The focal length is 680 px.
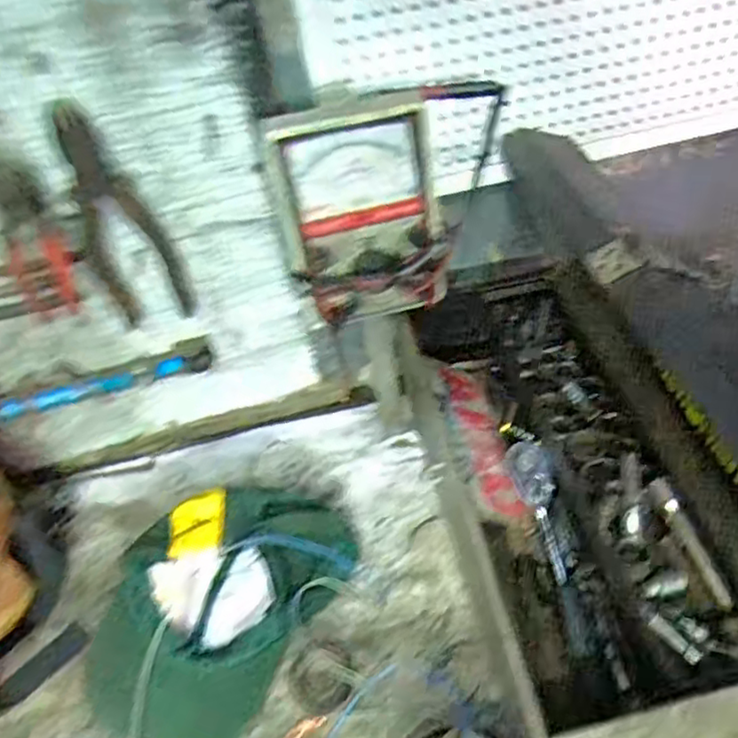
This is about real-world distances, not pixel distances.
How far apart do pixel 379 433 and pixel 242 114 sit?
0.380 metres

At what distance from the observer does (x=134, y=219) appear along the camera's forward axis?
0.639 meters

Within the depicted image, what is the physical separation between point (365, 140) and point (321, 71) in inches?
6.04

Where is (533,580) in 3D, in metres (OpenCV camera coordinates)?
(0.147, 0.189, 0.591)

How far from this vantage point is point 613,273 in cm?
47.9

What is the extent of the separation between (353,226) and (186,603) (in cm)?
38.5

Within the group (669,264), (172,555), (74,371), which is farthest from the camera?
(74,371)

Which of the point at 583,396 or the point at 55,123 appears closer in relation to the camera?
the point at 55,123

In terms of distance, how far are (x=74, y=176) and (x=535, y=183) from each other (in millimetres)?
434

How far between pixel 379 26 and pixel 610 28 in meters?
0.214

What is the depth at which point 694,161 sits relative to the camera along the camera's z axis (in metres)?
0.757

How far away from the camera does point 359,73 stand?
61.8 cm

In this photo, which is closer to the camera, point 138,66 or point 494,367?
point 138,66

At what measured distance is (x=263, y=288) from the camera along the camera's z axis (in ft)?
2.404

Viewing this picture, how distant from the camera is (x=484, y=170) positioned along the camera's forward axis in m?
0.691

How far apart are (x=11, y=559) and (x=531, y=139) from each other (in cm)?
66.0

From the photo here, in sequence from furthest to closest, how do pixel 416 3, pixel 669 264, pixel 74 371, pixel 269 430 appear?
pixel 269 430 > pixel 74 371 > pixel 416 3 > pixel 669 264

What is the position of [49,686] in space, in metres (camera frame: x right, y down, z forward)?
(-0.298, 0.298, 0.652)

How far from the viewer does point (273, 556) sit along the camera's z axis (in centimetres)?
70.3

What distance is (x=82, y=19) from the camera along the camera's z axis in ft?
1.787

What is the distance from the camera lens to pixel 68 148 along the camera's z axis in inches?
22.91

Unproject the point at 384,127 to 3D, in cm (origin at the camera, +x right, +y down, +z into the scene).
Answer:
(1.2, -17.1, 49.2)

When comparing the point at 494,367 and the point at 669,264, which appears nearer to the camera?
the point at 669,264
